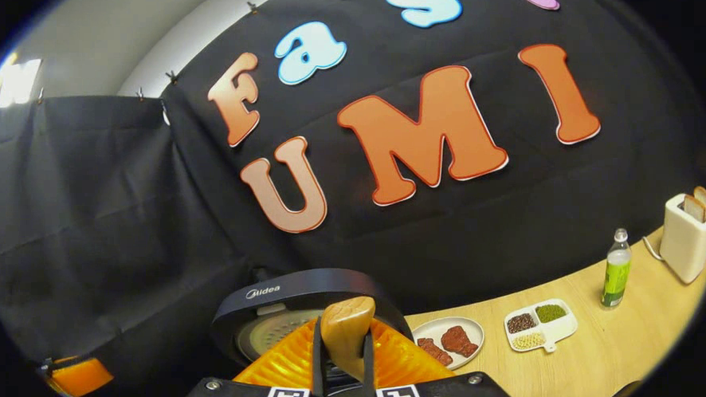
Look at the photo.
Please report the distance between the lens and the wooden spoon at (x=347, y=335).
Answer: Around 0.104m.
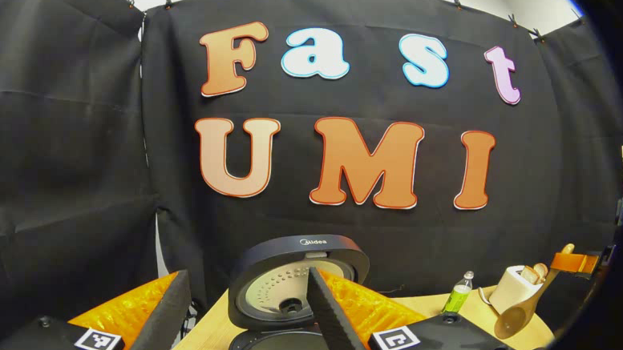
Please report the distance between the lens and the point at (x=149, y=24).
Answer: Around 0.808m.
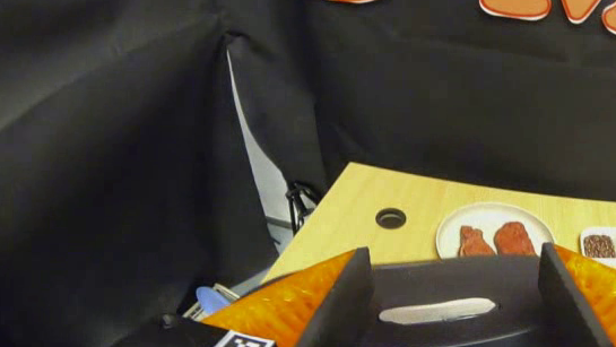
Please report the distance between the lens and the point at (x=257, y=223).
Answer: Around 1.263m.
